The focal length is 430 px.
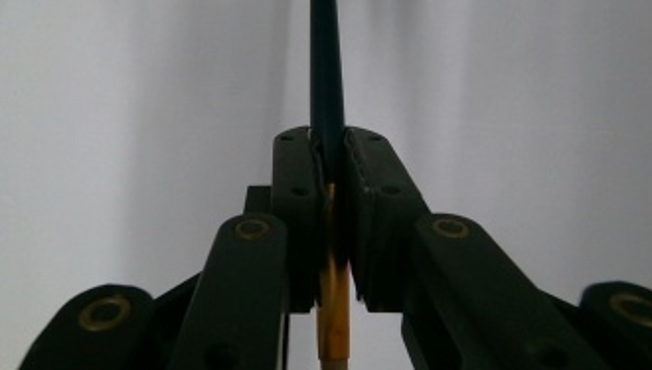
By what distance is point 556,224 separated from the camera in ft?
0.584

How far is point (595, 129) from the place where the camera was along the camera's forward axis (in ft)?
0.570

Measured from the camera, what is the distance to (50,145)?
192mm

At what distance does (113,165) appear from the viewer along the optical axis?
0.623ft

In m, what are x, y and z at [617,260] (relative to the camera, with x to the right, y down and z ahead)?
(0.114, 0.029, 0.177)

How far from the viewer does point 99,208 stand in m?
0.192

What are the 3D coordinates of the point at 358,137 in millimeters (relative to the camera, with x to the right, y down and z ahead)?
(7, -10, 94)

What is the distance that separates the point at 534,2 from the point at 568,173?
69 mm

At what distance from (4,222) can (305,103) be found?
155mm

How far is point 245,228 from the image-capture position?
0.069 m

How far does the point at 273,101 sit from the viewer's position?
0.182 metres

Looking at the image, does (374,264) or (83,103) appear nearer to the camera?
(374,264)

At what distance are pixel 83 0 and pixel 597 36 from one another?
219 mm

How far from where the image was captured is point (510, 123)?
0.577ft

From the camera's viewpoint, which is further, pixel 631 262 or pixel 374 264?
pixel 631 262

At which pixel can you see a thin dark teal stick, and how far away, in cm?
[325,46], 8.6 cm

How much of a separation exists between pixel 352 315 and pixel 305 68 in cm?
10.7
